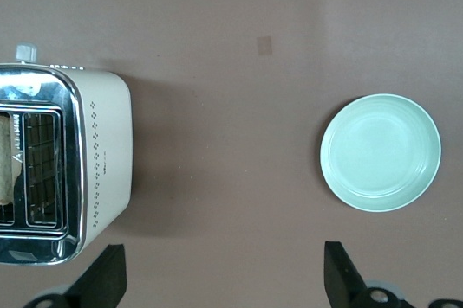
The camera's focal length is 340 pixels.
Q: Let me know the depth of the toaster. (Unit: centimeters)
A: 38.9 cm
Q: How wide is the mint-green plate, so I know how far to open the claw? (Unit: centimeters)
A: 19.8 cm
